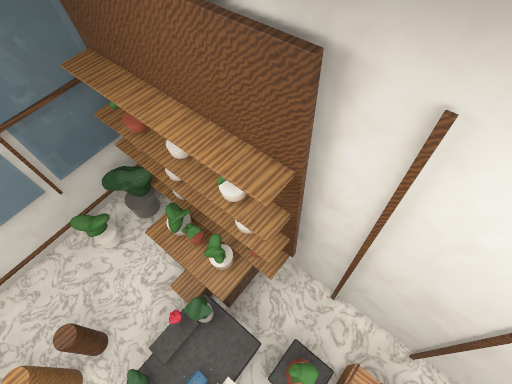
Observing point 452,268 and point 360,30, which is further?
point 452,268

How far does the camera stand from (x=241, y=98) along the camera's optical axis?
5.984ft

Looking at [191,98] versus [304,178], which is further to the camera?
[191,98]

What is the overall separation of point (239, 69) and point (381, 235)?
4.887 feet

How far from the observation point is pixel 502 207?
54.79 inches

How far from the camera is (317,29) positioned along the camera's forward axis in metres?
1.378

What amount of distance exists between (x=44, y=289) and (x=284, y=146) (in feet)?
12.859

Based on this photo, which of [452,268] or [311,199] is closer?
[452,268]

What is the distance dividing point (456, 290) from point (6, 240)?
181.66 inches

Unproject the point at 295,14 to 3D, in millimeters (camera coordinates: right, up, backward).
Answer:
(180, 809, -1398)

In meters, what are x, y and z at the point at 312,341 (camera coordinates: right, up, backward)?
(0.641, -1.696, -3.478)

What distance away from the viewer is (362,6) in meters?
1.180

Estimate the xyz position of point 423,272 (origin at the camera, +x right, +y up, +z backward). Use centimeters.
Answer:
(118.8, -57.1, -217.5)

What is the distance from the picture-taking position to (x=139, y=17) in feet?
6.363

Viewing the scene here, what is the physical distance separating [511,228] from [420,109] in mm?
729

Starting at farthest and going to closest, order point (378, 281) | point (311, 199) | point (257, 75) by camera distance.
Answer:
point (378, 281) > point (311, 199) > point (257, 75)

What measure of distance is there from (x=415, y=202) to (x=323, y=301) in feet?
7.661

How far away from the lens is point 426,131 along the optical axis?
1.376 m

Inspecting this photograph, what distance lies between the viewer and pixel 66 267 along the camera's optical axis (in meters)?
4.127

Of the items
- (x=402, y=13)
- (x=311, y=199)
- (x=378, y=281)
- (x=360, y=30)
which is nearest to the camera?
(x=402, y=13)

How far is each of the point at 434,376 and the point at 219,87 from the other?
11.810 feet

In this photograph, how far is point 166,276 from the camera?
3.979 metres

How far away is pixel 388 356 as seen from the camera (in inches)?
132.14
